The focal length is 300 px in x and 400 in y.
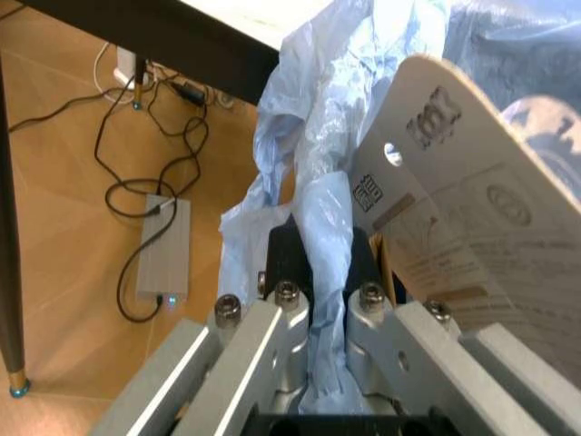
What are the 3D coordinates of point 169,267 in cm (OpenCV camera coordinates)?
(-33.8, 10.2, 83.6)

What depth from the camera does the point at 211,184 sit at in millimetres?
1076

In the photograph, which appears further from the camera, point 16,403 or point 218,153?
point 218,153

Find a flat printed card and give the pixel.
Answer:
(473, 219)

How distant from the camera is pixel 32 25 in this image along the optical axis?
1.065m

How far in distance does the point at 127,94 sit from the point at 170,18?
3.643 ft

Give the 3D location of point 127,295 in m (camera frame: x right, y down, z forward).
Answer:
(-0.436, 0.154, 0.794)

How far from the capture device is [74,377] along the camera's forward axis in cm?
67.2

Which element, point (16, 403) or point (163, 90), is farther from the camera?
point (163, 90)

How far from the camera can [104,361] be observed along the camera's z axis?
2.326ft

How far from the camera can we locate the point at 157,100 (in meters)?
1.154

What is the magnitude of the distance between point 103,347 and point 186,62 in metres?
0.723

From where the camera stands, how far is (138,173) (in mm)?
977

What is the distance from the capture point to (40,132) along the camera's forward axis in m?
0.901

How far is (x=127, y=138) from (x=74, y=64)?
0.309 m

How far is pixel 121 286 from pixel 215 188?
406mm

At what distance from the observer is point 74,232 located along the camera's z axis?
0.812 metres

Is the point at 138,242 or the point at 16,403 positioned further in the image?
the point at 138,242
